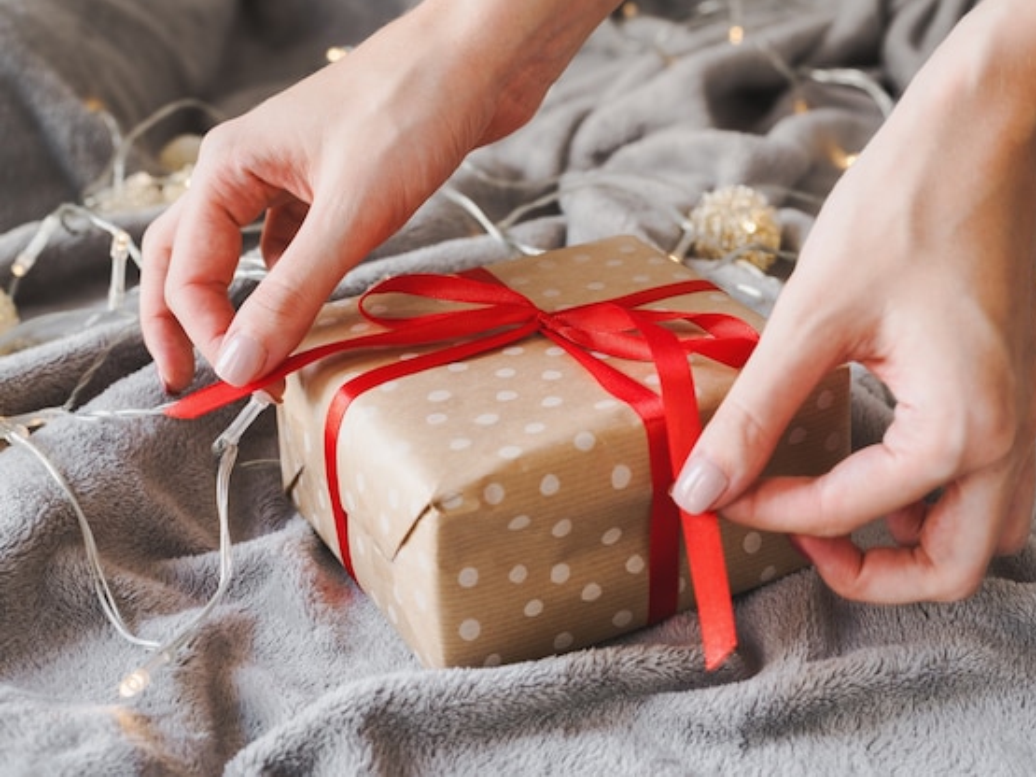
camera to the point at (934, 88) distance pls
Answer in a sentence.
From the viewpoint of this photo, the point at (934, 88) is 55.1 centimeters away.

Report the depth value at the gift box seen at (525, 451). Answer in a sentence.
The distance between the lens and the gift box seen at (525, 451) is 56.4 centimeters.

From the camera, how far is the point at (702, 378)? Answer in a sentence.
From the lens, the point at (702, 378) is about 59.7 centimeters away.

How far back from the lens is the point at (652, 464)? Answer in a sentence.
The camera sees the point at (652, 464) at a depth of 57.9 centimeters.

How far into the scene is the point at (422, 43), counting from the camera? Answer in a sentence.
The distance from the camera to the point at (422, 43) comes out to 65.7 centimeters.

